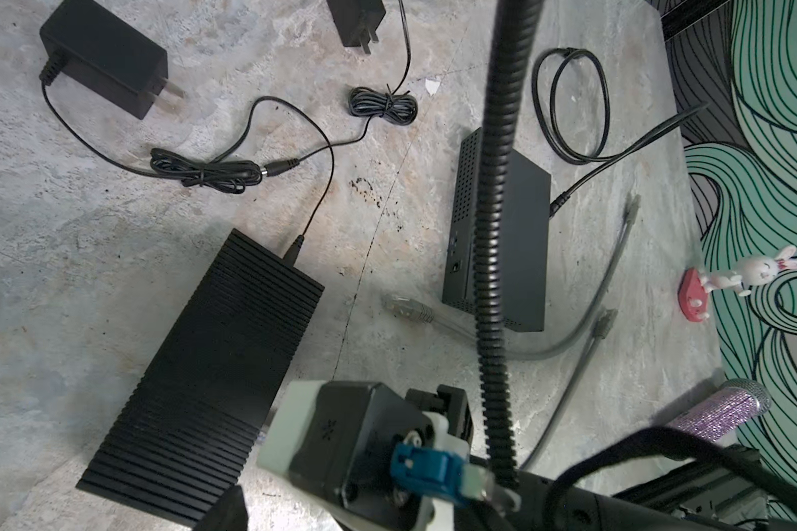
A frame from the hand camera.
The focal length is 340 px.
Am I, at my fingertips, closer than 30 cm to the switch? Yes
